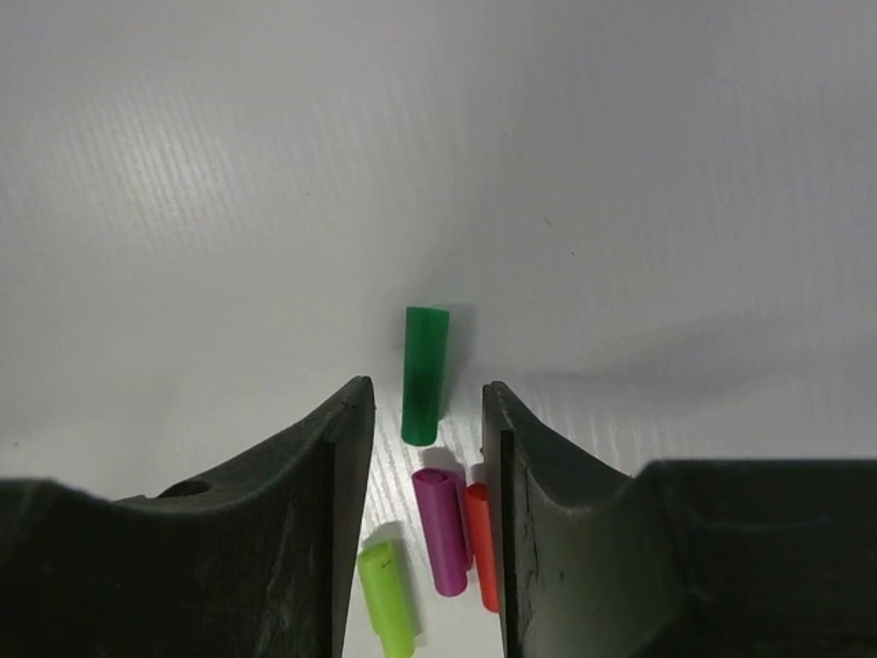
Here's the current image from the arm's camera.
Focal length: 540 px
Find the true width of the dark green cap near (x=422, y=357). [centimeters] 1.2 centimeters, roughly.
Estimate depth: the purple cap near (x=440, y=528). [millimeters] It's 165 millimeters away.
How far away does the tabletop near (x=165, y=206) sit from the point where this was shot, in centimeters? Maybe 16.4 centimeters.
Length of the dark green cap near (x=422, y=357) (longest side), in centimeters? Probably 4.1 centimeters.
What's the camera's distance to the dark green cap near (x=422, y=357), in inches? Maybe 6.0 inches.
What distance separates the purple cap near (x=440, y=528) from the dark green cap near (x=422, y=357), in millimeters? Around 55 millimeters.
